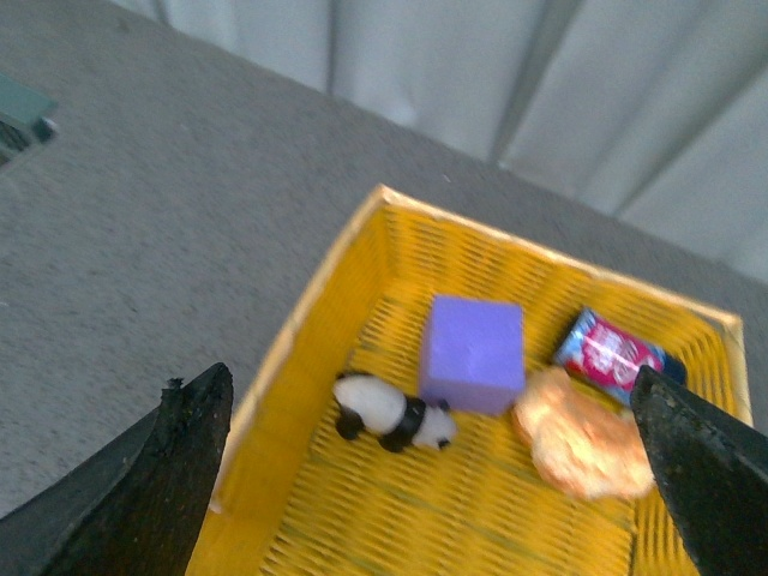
Prompt: What's the vertical misalignment between the gripper heading and the toy panda at pixel (372, 405), seen in the wrist cam? Use cm.
Response: 13.5 centimeters down.

